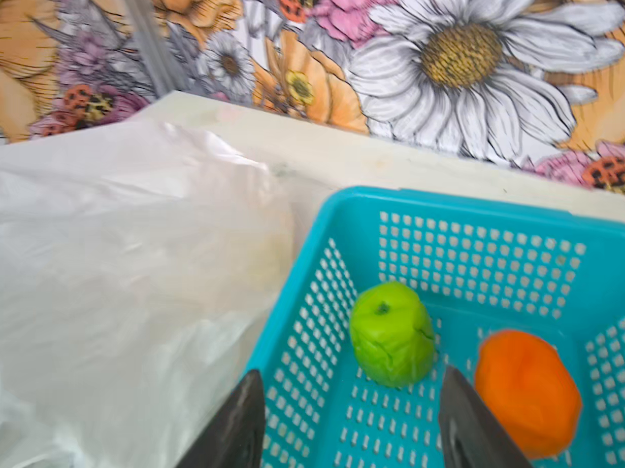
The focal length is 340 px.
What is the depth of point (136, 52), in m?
0.713
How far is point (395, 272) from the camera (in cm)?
33.9
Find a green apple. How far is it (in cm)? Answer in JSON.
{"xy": [393, 337], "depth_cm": 25.2}
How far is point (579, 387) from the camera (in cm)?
27.7
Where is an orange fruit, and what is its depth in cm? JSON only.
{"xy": [528, 392], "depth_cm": 22.3}
